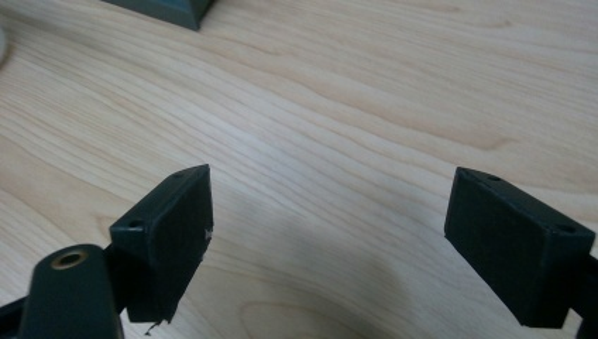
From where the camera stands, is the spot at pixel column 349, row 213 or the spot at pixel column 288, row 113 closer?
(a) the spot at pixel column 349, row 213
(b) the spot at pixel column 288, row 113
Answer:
a
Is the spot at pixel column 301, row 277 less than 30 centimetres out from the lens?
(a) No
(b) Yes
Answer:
b
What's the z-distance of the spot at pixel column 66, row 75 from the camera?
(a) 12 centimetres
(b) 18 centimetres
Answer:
b
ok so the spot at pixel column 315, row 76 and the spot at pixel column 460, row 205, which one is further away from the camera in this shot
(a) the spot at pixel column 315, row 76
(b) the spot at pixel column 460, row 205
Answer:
a
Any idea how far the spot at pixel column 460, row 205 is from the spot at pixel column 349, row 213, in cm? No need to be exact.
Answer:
5 centimetres
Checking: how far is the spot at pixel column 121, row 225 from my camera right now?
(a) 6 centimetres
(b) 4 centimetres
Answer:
a
